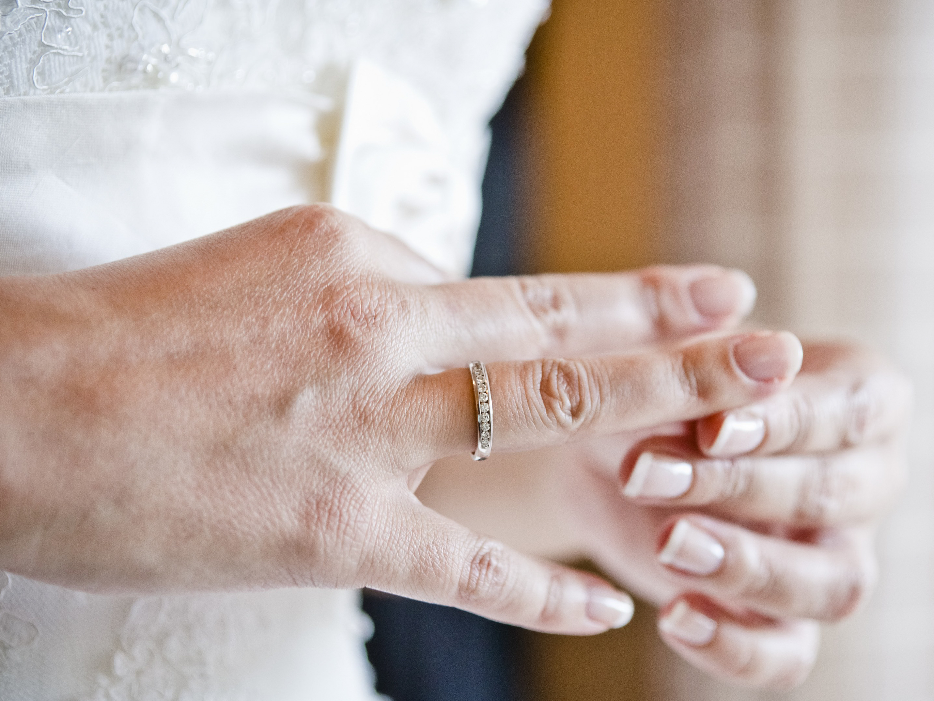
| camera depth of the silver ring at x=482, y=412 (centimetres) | 18.0 |
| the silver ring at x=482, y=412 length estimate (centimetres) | 1.9 |
